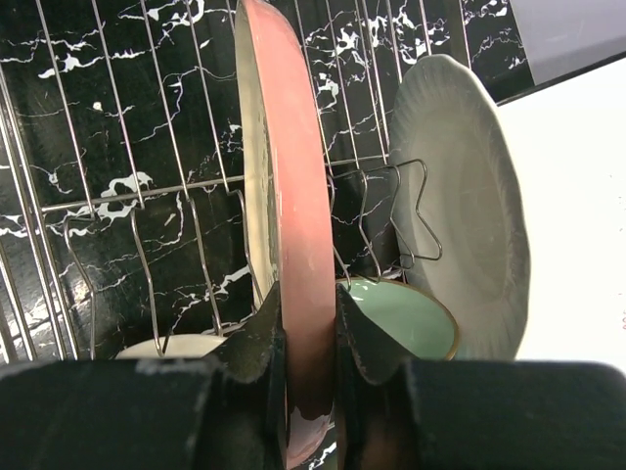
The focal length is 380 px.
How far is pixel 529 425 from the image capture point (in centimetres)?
3.0

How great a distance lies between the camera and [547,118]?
1.196 ft

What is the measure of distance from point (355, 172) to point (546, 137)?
190 mm

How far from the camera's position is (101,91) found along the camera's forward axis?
26.5 centimetres

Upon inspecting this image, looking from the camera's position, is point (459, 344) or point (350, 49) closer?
point (459, 344)

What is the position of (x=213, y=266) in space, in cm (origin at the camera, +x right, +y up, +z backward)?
(-8.2, -2.2, -30.4)

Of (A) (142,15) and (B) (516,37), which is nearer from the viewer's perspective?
(A) (142,15)

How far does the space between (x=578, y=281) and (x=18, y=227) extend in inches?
20.61

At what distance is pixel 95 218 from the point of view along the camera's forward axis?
0.866 feet

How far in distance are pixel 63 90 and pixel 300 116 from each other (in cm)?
23.6

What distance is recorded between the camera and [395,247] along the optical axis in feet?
1.299

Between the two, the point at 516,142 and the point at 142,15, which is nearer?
the point at 142,15

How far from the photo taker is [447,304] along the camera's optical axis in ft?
0.907

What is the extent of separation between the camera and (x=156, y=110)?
28.3cm

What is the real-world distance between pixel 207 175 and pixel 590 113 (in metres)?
0.360

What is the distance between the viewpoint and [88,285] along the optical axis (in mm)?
260

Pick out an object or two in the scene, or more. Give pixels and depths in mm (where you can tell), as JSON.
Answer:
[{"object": "pale green bowl", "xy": [406, 318], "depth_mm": 274}, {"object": "pink-and-cream plate", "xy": [293, 176], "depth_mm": 97}, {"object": "white plate", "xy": [469, 196]}]

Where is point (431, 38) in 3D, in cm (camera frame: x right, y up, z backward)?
(12.7, 22.2, -42.1)
